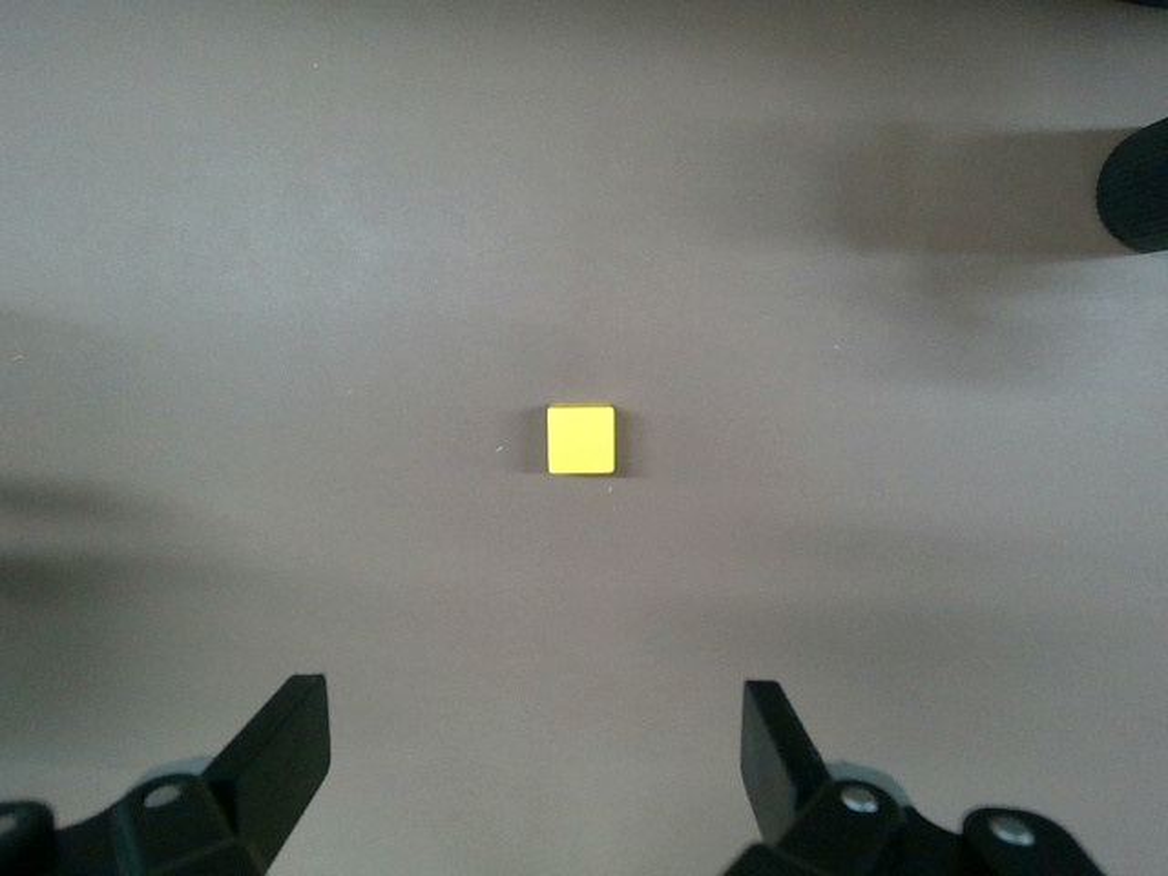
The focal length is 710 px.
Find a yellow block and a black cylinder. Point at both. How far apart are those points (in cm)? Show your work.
Yellow block: pixel (581, 429), depth ≈ 53.0 cm
Black cylinder: pixel (1134, 177), depth ≈ 51.0 cm
Offset in the image plane ≈ 44.3 cm
Depth offset = 53.0 - 51.0 = 2.0 cm
Distance = √(offset in the image plane² + depth offset²) = √(44.3² + 2.0²) = 44.3 cm
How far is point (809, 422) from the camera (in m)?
0.57
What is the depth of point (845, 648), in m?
0.60
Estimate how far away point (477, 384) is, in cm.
57.6
